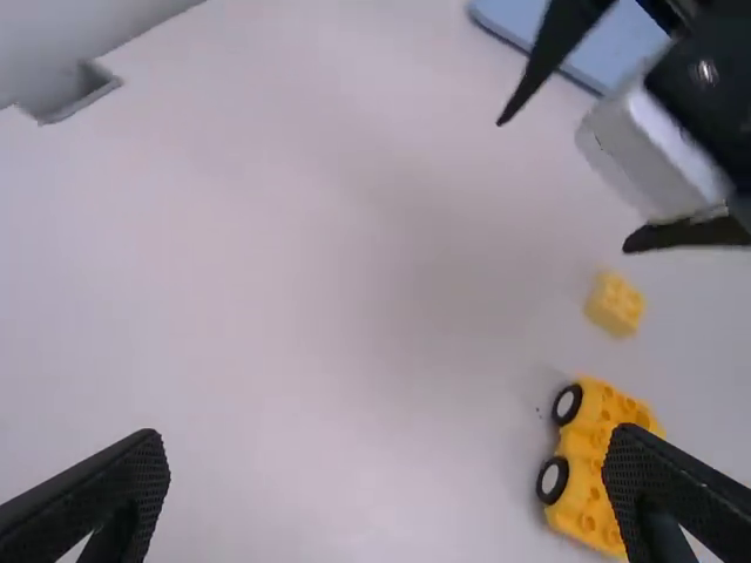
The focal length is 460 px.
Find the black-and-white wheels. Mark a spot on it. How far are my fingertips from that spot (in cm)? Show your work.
Where the fingertips would meet: pixel (387, 452), depth ≈ 9.5 cm
Black-and-white wheels: pixel (553, 477), depth ≈ 25.9 cm
Ahead = object depth - fingertip depth = 25.9 - 9.5 = 16.4 cm
Right of the fingertips ≈ 9.5 cm
Down from the fingertips ≈ 7.5 cm
Distance = √(ahead² + right² + down²) = √(16.4² + 9.5² + 7.5²) = 20.4 cm
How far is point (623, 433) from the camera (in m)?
0.089
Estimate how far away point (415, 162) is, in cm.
37.3
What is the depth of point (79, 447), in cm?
22.2
